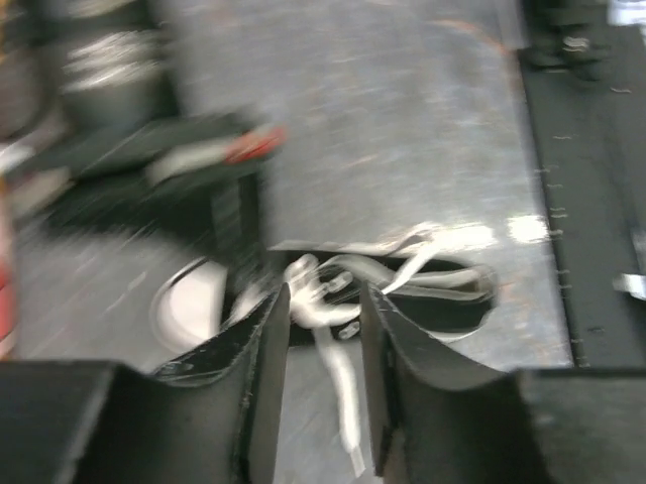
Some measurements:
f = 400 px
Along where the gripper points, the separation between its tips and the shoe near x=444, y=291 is 6 cm.
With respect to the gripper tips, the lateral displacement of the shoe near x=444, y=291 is 8 cm right.
